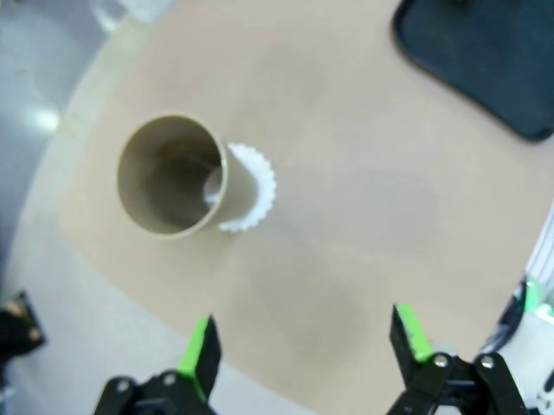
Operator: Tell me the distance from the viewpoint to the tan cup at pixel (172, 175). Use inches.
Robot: 11.3
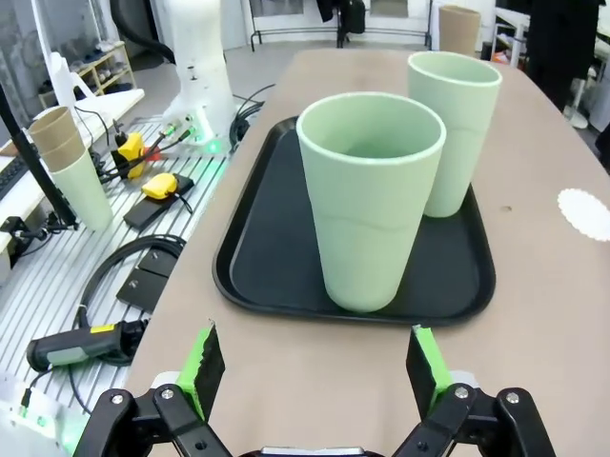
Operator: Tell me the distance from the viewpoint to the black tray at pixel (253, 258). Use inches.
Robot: 13.1
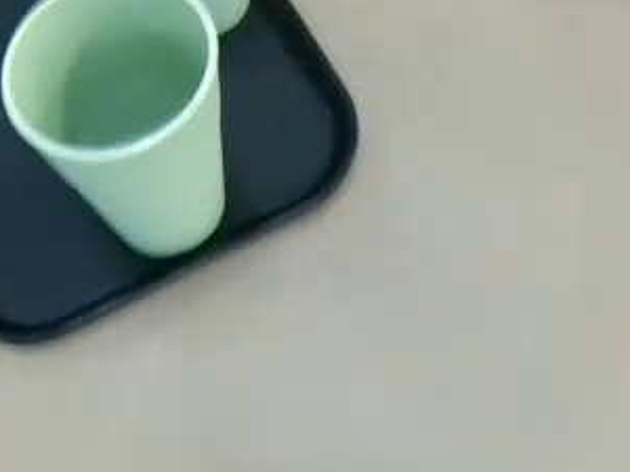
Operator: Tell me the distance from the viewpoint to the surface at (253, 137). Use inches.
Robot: 17.9
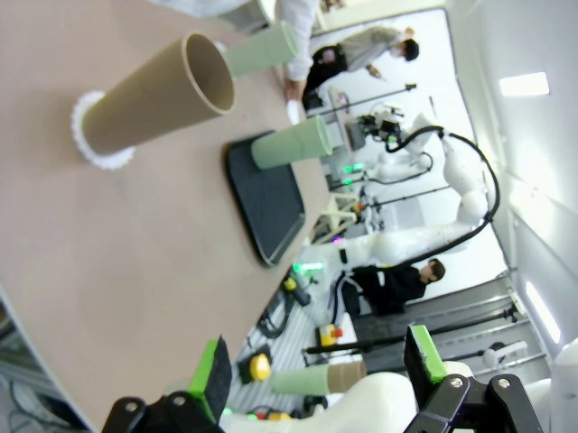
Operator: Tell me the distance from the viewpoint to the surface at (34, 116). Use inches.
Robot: 9.5
